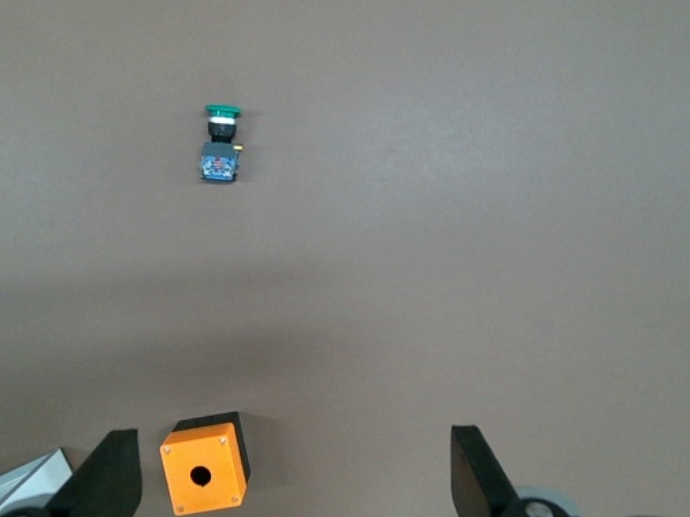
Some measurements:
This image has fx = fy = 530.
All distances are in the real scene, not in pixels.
**Question:** Tell me the distance between the spot at pixel (299, 85) and the spot at pixel (593, 93). Use a full sentence.
**Answer:** The segment joining the spot at pixel (299, 85) and the spot at pixel (593, 93) has a length of 316 millimeters.

**Question:** Let me check the distance from the green-capped button at (218, 142) to the orange box at (204, 465). Use a full sentence.
**Answer:** Going straight from the green-capped button at (218, 142) to the orange box at (204, 465) covers 336 millimeters.

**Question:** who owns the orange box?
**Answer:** can't tell from the photo

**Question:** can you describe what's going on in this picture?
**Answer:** a plain grey-beige surface has a small part with a green top and blue body lying toward the upper left, and an orange box with a black base and a round hole near the bottom. black gripper fingers poke in along the bottom edge, and there's a pale, angular object in the lower left corner.

**Question:** Give me the range from the camera to the green-capped button at (218, 142). Use a full sentence.
**Answer:** From the lens, the green-capped button at (218, 142) is about 544 millimeters away.

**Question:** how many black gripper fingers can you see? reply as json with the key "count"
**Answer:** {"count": 2}

**Question:** What depth does the camera see the orange box at (204, 465) at? Use a full sentence.
**Answer:** The distance from the camera to the orange box at (204, 465) comes out to 550 millimeters.

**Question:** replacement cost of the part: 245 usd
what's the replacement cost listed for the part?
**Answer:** 245 usd

